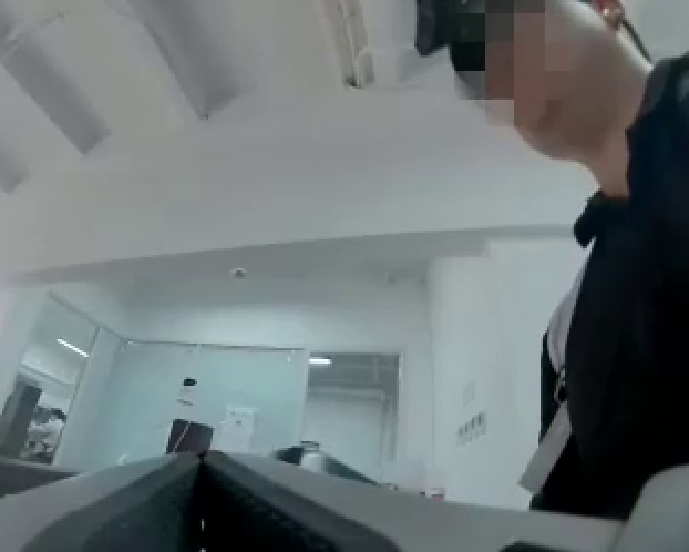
The extra depth of the surface at column 244, row 435 over the surface at column 58, row 269 is 1.03 m.
The extra depth of the surface at column 362, row 413 over the surface at column 125, row 213 is 1.39 m.
The depth of the surface at column 238, row 1 is 1.86 m.
Measured from the camera, the surface at column 58, row 89 is 2.07 m away.
The camera sees the surface at column 406, row 404 at a depth of 2.96 m.
The distance of the surface at column 238, row 1 from the surface at column 125, row 213 is about 1.71 m.
